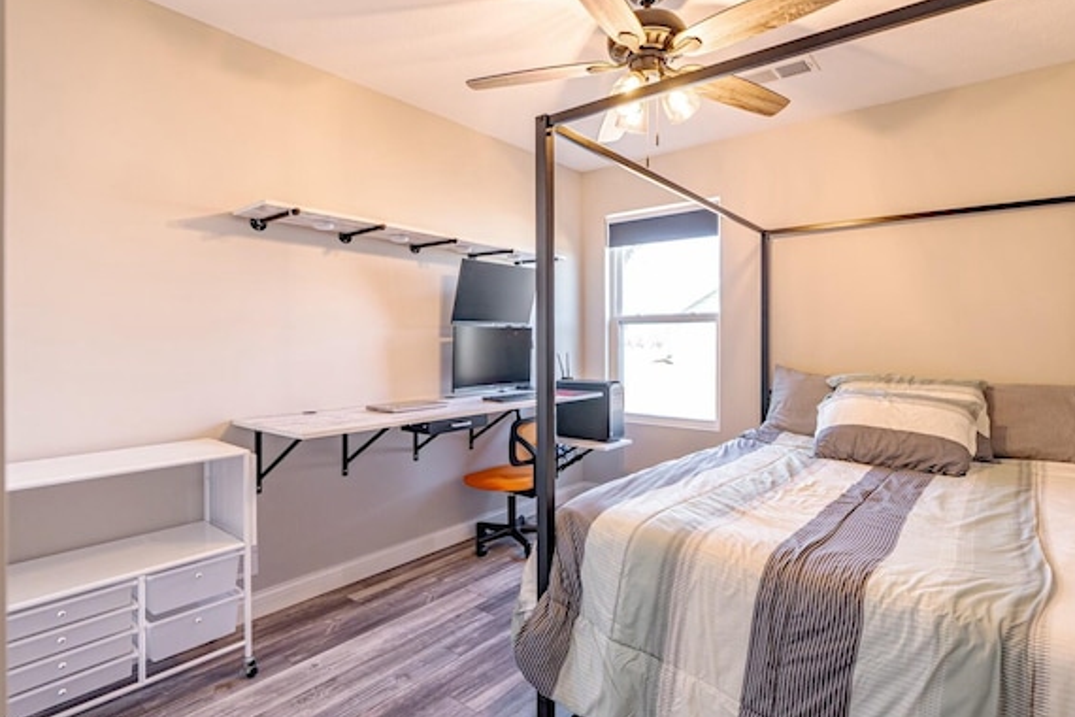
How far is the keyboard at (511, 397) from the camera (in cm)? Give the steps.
Endpoints: (482, 399), (533, 395)
Actual span ≈ 29.6 cm
Span in the image = √((533 − 482)² + (399 − 395)²) = 51 px
Focal length ≈ 550 px
Depth = focal length × actual span ÷ span in the image = 550 × 29.6 ÷ 51 = 319.2 cm
